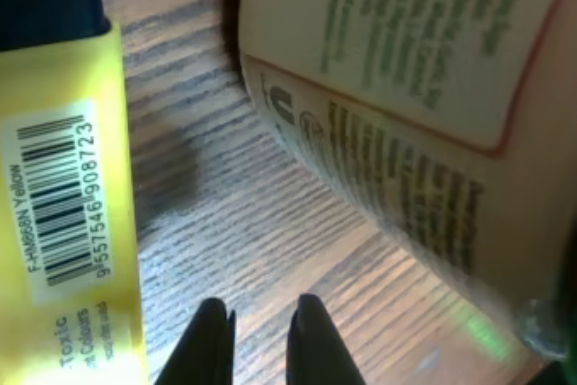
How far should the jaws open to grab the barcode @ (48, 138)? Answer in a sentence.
I'd say 0.5 in.
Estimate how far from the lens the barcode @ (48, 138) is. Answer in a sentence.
The depth is 2.7 in.
